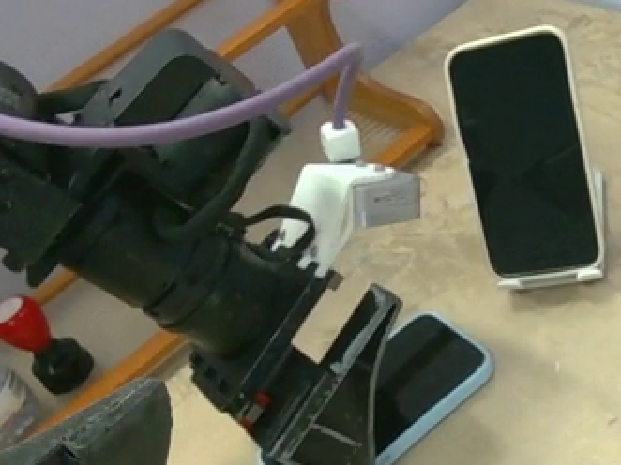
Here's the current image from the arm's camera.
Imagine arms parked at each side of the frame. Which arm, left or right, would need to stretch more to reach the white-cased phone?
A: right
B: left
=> B
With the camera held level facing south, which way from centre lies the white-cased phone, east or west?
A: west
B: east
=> A
